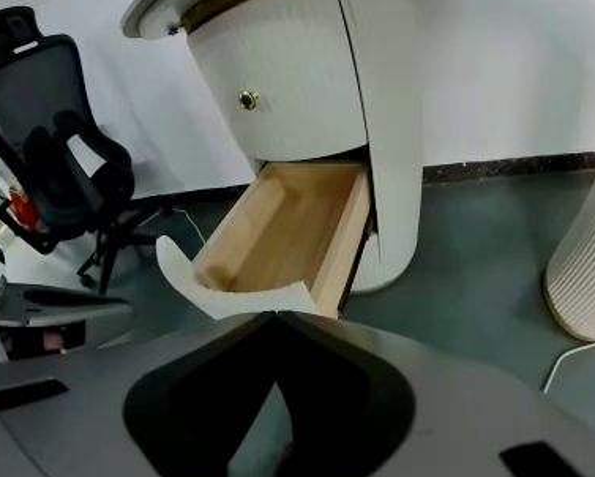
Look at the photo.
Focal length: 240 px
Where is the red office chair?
The office chair is black, not red, and it's at the left of the photo.
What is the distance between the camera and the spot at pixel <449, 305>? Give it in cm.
56.2 cm
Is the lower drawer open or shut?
Open
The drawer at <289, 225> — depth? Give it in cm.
49.3 cm
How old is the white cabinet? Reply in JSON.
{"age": null, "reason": "can't tell from the photo"}
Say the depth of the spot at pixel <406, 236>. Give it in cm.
52.6 cm
